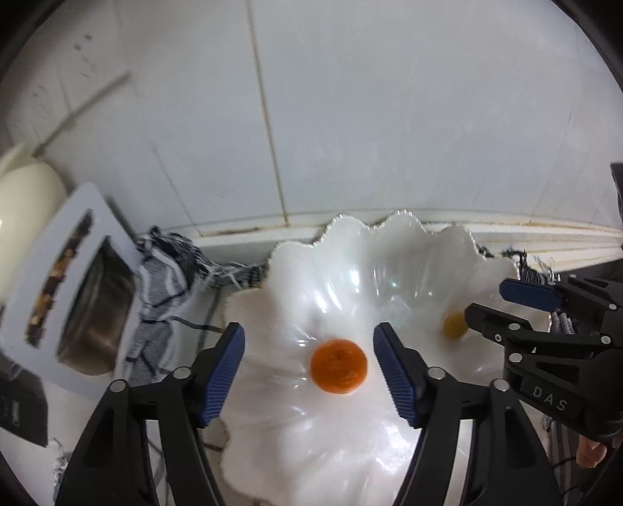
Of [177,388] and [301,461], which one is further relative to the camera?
[301,461]

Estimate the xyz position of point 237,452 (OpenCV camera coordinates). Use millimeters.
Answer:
(-45, 117, 110)

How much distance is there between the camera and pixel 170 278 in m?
0.220

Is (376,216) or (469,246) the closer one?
(469,246)

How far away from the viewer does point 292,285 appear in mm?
196

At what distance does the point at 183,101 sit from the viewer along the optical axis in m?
0.138

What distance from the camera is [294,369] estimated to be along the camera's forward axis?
0.183 meters

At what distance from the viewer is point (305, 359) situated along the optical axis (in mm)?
189

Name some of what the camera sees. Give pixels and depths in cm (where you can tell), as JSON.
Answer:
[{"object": "white scalloped bowl", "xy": [351, 253], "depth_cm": 21.6}, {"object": "steel container", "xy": [94, 311]}, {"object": "tiled wall", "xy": [389, 117], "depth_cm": 15.6}, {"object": "orange fruit", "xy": [339, 366], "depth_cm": 16.2}, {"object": "small yellow-brown fruit", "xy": [454, 326], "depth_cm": 18.8}]

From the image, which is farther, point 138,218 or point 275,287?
point 138,218

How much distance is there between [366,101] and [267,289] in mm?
167

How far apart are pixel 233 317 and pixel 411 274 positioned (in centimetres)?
16.9

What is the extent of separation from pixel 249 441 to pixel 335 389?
0.245ft

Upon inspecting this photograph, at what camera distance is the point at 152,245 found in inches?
8.10

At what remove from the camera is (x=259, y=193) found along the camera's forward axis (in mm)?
218

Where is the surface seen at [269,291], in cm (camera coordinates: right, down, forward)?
(-3.1, 2.2, 18.6)

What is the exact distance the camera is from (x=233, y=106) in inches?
5.86

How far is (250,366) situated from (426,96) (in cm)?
24.7
